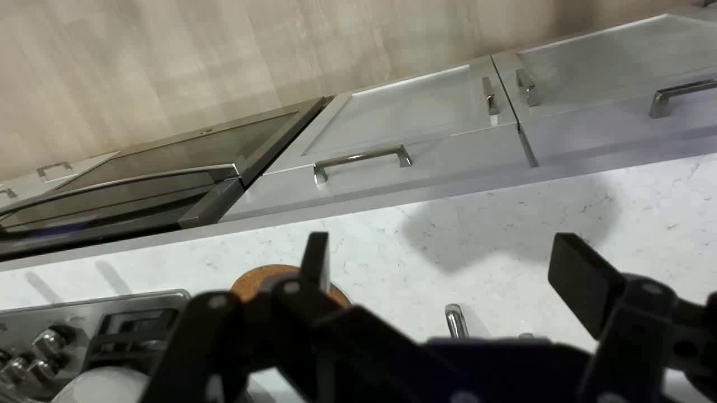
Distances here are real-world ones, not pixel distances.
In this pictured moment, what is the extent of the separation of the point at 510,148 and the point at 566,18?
2.779ft

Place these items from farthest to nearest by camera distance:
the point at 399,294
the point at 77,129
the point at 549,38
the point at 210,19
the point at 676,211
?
1. the point at 77,129
2. the point at 210,19
3. the point at 549,38
4. the point at 399,294
5. the point at 676,211

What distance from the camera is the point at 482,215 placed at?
0.433 meters

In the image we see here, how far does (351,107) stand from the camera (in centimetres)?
107.1

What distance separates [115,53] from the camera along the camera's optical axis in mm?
1510

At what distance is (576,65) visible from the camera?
816mm

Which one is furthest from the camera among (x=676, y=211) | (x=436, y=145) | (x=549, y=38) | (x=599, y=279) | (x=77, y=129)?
(x=77, y=129)

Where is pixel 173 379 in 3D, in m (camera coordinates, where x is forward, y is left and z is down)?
(0.082, 0.037, 0.035)

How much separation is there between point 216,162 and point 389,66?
2.347 feet

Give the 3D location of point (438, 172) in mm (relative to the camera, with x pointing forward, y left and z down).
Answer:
(540, -100, -41)

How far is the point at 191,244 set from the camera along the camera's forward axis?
53.7cm

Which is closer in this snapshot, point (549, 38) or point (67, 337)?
point (67, 337)

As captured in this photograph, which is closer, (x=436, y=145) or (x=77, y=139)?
(x=436, y=145)

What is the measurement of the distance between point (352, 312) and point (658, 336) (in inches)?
2.61

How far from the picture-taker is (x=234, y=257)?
0.531 meters

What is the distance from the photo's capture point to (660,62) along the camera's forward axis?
2.224 ft

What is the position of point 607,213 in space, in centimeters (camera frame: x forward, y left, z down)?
(40.5, -24.2, 1.0)

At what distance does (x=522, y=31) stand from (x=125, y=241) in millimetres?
1147

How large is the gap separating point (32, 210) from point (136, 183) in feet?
0.907

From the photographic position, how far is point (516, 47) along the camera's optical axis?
121.6 centimetres

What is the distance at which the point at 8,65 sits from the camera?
5.338 feet

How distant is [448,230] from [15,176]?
2.258 metres

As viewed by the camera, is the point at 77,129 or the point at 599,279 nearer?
the point at 599,279
